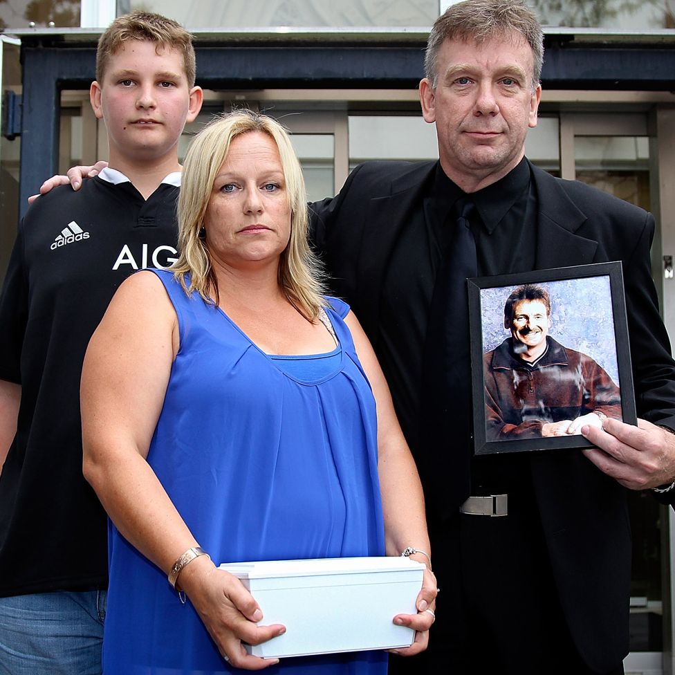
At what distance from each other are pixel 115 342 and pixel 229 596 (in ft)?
1.84

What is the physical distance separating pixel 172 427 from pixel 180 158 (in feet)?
10.2

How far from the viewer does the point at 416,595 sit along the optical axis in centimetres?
175

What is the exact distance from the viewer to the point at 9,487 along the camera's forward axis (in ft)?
7.63

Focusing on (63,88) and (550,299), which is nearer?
(550,299)

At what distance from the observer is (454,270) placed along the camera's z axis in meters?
2.31

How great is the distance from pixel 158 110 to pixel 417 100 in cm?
230

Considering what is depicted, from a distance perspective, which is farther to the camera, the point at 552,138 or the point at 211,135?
the point at 552,138

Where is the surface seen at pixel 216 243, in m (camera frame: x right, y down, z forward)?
(-0.27, -0.21, 2.02)

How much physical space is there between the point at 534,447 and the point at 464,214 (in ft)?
2.36

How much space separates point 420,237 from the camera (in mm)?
2486

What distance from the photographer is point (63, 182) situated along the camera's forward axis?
254 centimetres

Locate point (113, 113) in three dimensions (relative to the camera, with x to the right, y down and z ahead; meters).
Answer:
(-0.60, -0.60, 2.40)

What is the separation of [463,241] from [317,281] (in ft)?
1.33

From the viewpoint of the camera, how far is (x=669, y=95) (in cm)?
431

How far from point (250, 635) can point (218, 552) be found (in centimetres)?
23

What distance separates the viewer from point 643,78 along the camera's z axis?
3.53 metres

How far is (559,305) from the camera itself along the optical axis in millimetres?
2107

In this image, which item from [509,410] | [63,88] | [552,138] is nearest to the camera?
[509,410]

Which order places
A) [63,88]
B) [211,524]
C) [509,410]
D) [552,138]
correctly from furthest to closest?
[552,138], [63,88], [509,410], [211,524]

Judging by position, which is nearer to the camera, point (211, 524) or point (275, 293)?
point (211, 524)

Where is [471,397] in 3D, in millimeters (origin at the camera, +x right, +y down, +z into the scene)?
(336, 150, 2242)

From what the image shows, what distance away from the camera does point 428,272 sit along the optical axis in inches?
94.7
